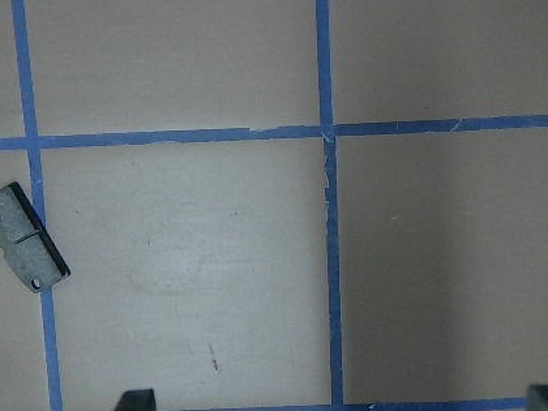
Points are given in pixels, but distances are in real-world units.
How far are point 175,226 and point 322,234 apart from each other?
4.79 inches

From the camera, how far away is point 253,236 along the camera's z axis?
50.6 centimetres

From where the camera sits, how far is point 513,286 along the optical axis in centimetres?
51.4

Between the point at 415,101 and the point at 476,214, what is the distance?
4.26 inches

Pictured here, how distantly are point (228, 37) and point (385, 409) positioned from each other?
13.48 inches

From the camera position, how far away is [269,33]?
1.541 ft

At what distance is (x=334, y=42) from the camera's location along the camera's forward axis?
1.540ft

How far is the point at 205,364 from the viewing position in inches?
20.97

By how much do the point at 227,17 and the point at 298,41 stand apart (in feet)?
0.188

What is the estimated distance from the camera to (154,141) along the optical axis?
0.492 meters

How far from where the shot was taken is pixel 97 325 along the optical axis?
52.8cm

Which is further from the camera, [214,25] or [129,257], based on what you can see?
[129,257]

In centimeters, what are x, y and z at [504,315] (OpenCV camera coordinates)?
(19.8, 9.4, 52.1)

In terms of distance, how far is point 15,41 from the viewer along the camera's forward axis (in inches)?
18.85

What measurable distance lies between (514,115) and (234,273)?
262 mm

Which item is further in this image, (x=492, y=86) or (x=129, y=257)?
(x=129, y=257)

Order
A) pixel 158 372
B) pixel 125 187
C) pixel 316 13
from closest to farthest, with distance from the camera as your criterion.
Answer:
pixel 316 13 → pixel 125 187 → pixel 158 372

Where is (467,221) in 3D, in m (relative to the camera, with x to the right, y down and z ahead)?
(0.161, 0.013, 0.501)

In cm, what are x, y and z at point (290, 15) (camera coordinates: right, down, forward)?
(1.3, -14.7, 46.6)

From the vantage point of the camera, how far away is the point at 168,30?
18.60 inches

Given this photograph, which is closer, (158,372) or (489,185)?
(489,185)

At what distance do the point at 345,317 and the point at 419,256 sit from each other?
82 mm

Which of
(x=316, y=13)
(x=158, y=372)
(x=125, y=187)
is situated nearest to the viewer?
(x=316, y=13)
